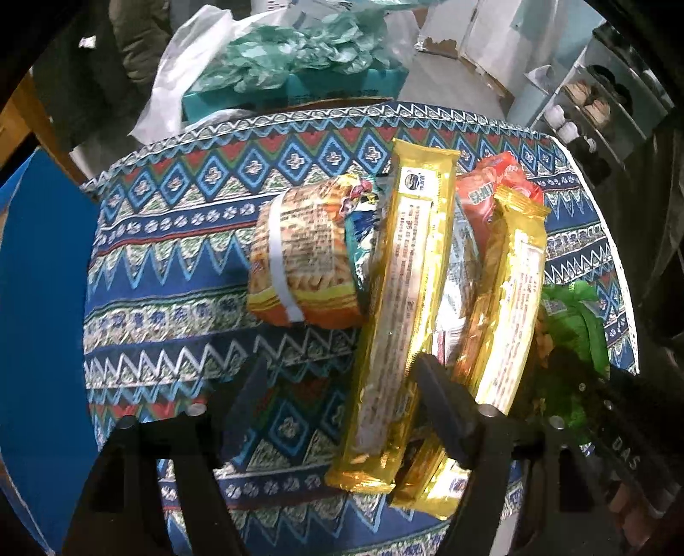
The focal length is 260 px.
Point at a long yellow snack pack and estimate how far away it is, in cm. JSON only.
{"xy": [414, 242], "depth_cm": 12.5}
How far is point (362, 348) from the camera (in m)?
0.13
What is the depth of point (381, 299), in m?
0.13
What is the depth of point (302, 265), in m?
0.13
